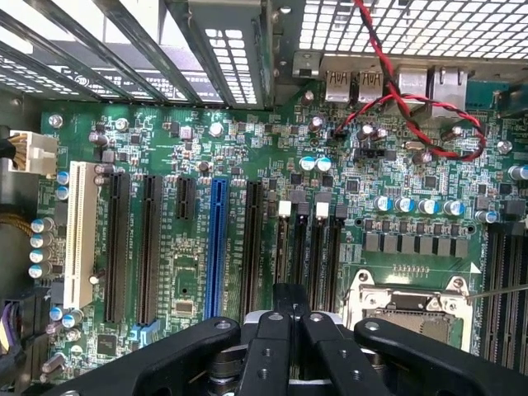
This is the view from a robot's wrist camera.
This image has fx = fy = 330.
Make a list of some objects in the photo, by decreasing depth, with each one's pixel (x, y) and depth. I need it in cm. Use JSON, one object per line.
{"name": "cylindrical capacitor", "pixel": [46, 223], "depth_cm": 19.5}
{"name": "cylindrical capacitor", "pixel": [74, 317], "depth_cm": 19.5}
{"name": "cylindrical capacitor", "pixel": [43, 269], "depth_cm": 19.4}
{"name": "cylindrical capacitor", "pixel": [44, 239], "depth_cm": 19.4}
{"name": "black expansion slot", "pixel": [148, 264], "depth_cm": 19.2}
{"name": "blue expansion slot", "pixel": [219, 187], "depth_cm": 19.0}
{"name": "black ram slot", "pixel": [120, 186], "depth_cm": 19.0}
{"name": "cylindrical capacitor", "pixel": [98, 139], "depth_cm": 18.9}
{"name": "black expansion slot", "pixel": [254, 196], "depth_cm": 18.8}
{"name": "cylindrical capacitor", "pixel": [306, 163], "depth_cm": 18.6}
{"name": "cylindrical capacitor", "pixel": [516, 172], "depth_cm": 18.6}
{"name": "cylindrical capacitor", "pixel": [323, 164], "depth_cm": 18.5}
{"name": "cylindrical capacitor", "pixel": [381, 203], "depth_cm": 18.5}
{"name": "cylindrical capacitor", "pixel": [483, 216], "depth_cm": 18.5}
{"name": "cylindrical capacitor", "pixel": [404, 205], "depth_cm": 18.4}
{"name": "white pci slot", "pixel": [83, 192], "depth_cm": 18.4}
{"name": "cylindrical capacitor", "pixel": [426, 206], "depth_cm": 18.4}
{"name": "cylindrical capacitor", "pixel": [316, 123], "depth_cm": 18.2}
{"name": "cylindrical capacitor", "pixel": [456, 132], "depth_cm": 17.9}

